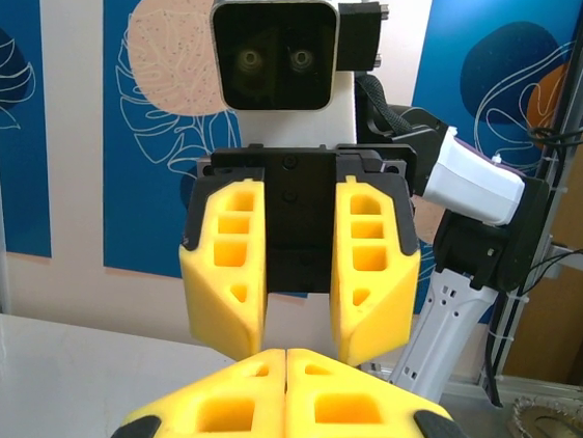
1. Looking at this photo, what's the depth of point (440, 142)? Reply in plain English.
The depth of point (440, 142) is 30.2 centimetres.
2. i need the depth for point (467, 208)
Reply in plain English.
Relative to the camera, point (467, 208) sits at a depth of 38.2 centimetres.
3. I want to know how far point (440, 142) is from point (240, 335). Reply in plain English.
The estimated distance from point (240, 335) to point (440, 142) is 24.2 centimetres.
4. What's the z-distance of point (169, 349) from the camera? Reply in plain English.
From the viewpoint of this photo, point (169, 349) is 79.2 centimetres away.
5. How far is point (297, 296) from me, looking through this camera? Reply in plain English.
The camera is separated from point (297, 296) by 80.4 centimetres.
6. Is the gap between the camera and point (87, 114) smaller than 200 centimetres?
yes
